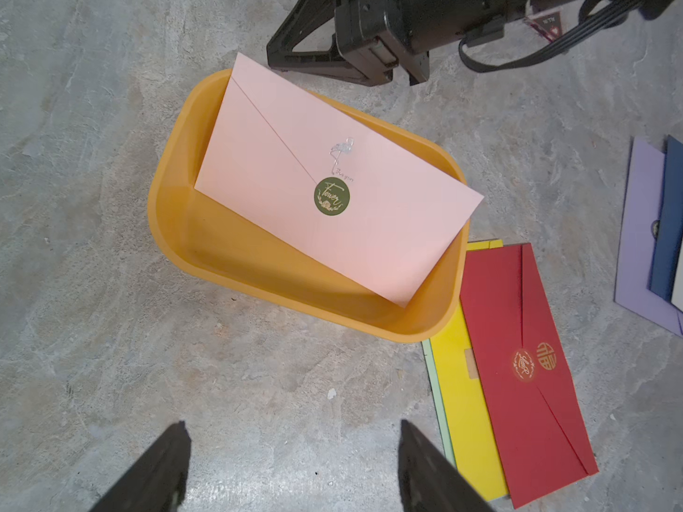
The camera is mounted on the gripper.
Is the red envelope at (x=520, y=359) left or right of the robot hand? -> right
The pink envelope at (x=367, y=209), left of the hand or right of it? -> right
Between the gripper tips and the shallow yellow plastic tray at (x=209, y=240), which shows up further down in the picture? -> the gripper tips
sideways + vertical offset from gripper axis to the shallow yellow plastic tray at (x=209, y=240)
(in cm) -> 7.7 cm to the left, 2.7 cm down
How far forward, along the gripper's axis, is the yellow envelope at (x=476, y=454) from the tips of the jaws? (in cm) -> about 11.6 cm
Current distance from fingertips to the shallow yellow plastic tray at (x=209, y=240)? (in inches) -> about 8.2 in
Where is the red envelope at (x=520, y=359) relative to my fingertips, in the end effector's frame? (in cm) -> 22.5 cm to the right, 14.0 cm down, 17.3 cm forward
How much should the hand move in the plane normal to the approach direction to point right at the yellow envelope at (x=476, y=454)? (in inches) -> 6.5 in to the right, 7.7 in down
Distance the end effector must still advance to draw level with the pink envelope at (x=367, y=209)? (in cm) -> about 18.8 cm
